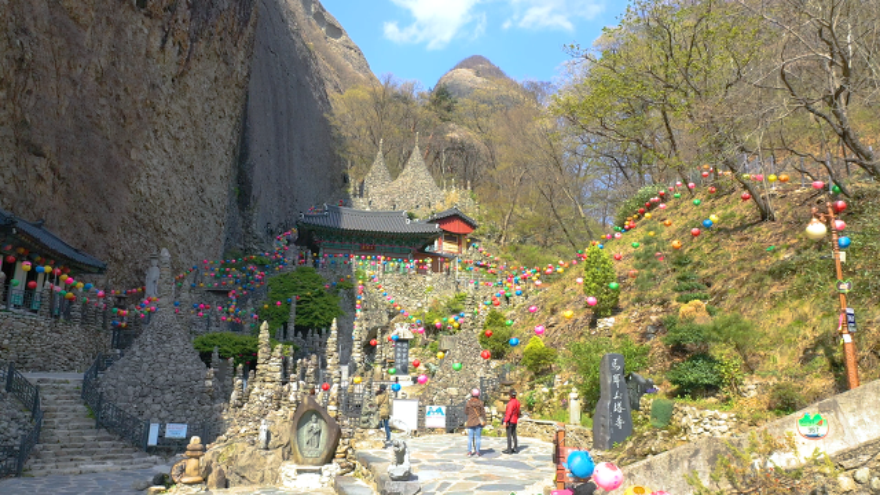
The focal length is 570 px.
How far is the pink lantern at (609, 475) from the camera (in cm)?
563.3
